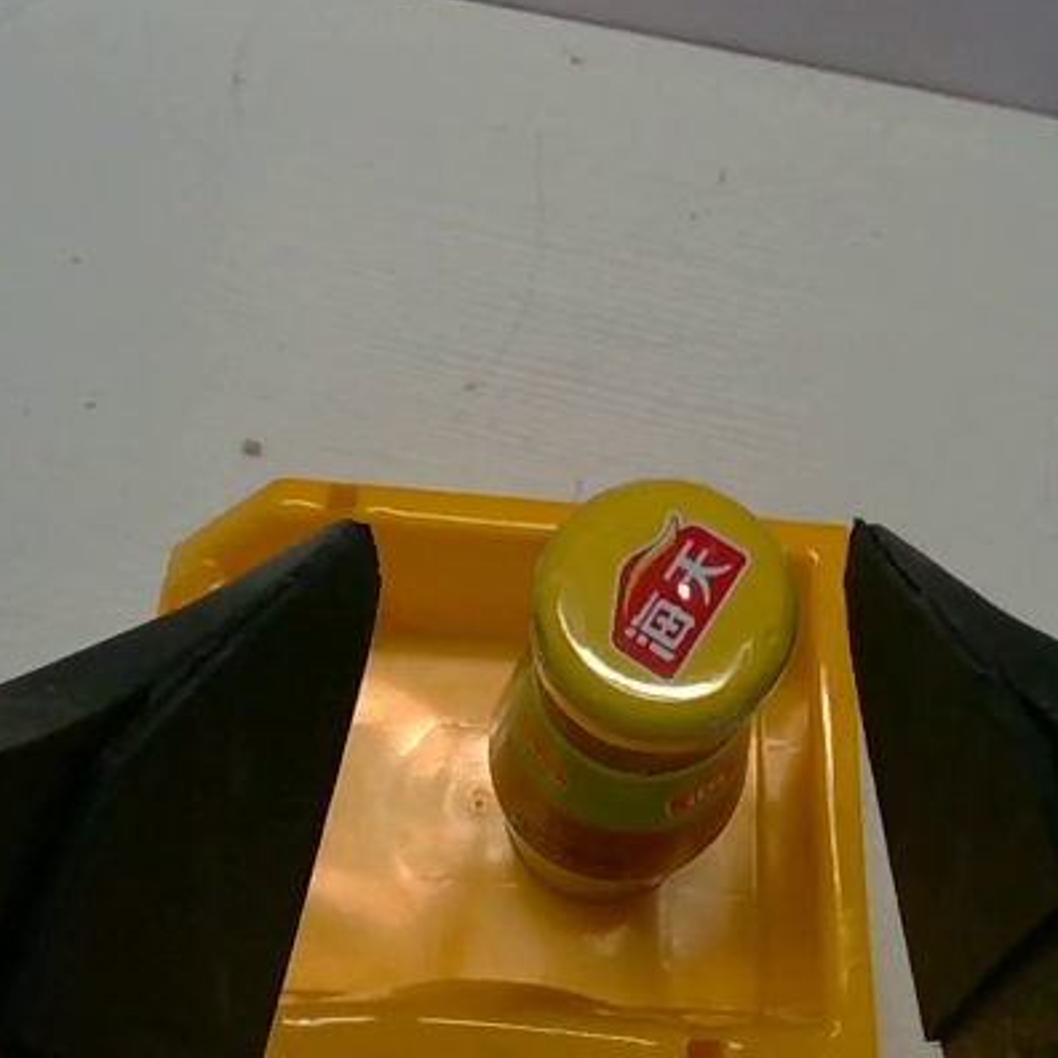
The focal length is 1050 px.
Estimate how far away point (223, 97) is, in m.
0.404
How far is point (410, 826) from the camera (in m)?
0.288
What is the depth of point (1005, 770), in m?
0.085
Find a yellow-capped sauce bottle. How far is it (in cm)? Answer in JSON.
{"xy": [661, 583], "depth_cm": 12.5}
